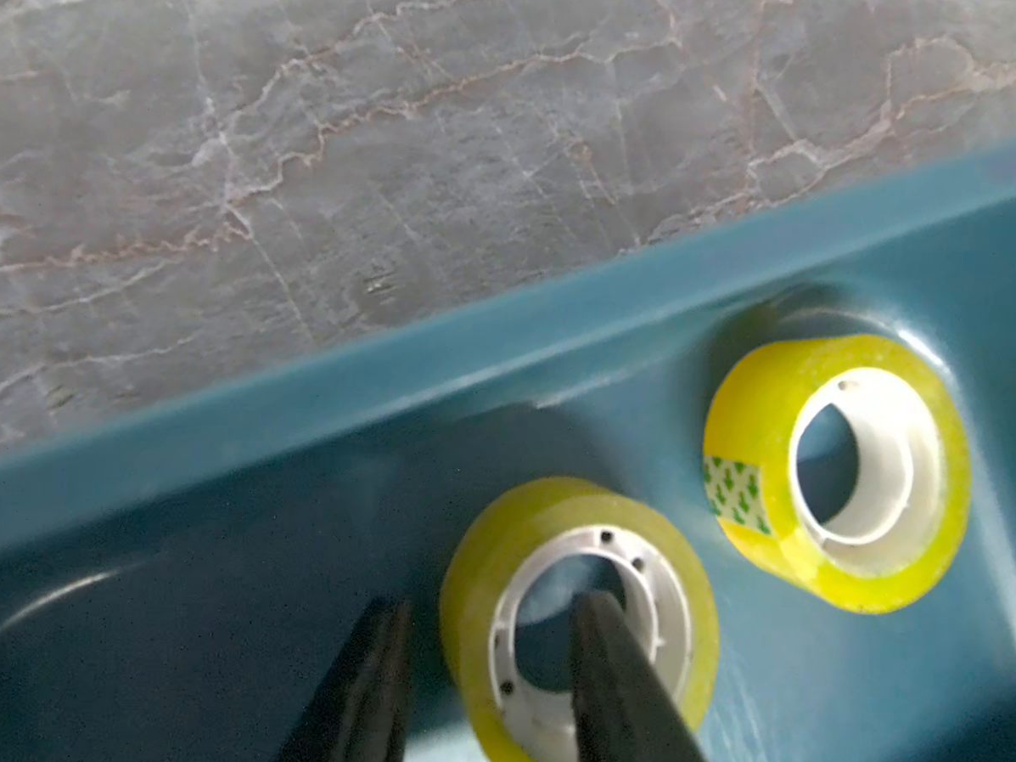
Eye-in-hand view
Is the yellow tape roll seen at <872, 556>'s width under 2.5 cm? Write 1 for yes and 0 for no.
0
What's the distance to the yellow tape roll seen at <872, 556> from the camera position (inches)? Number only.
4.4
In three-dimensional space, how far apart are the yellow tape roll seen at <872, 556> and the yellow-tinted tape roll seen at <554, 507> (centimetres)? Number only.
6.8
